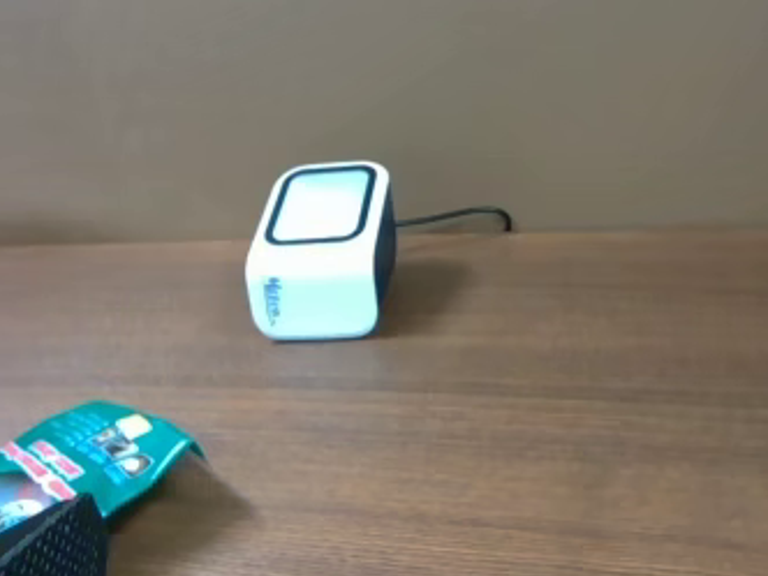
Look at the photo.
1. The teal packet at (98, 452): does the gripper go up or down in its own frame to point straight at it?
down
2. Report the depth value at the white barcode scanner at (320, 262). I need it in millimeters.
495 mm
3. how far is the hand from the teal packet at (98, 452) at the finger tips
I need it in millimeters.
335 mm
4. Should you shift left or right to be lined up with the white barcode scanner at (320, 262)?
left
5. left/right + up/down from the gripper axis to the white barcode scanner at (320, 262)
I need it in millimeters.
98 mm to the left, 134 mm down
